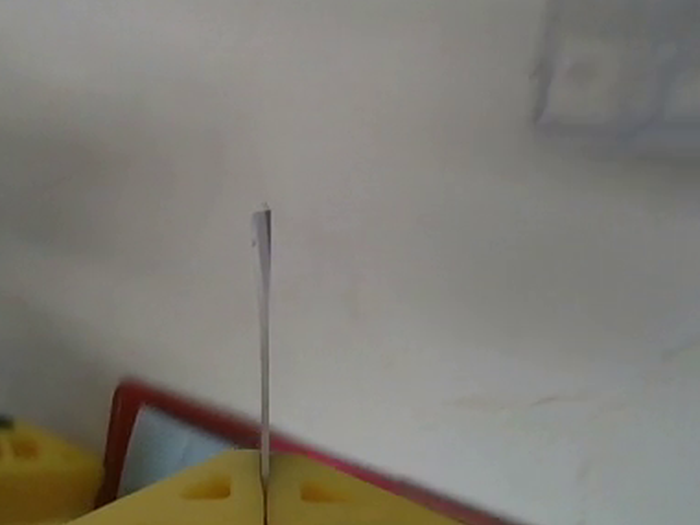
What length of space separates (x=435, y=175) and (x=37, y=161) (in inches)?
5.97

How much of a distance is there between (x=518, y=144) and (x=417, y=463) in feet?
0.312

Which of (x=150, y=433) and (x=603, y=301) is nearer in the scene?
(x=603, y=301)

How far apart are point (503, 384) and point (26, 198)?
0.604 ft

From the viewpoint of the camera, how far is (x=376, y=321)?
21.9 centimetres

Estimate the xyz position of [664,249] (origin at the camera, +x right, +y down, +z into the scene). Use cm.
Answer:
(7.9, -0.4, 19.3)

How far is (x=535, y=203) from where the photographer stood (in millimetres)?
203

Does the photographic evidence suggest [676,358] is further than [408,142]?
No

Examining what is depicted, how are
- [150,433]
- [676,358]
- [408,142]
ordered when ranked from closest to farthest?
1. [676,358]
2. [408,142]
3. [150,433]

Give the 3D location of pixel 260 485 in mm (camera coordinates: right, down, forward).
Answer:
(-10, 25, 81)

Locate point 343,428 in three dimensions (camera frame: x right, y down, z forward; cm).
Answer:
(-0.2, 5.0, 22.3)

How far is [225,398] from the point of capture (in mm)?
237

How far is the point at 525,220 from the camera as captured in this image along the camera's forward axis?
20.4 centimetres

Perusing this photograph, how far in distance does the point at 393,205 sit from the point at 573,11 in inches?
2.80

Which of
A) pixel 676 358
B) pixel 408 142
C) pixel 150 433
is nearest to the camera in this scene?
pixel 676 358

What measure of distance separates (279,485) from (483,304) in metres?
0.136

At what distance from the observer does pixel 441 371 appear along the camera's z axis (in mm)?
213

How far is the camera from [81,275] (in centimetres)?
25.6

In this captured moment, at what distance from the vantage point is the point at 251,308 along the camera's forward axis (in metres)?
0.233

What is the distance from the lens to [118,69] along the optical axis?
0.814 ft

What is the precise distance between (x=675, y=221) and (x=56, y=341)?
0.206 meters

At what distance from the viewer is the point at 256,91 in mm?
230

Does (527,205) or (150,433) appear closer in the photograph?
(527,205)
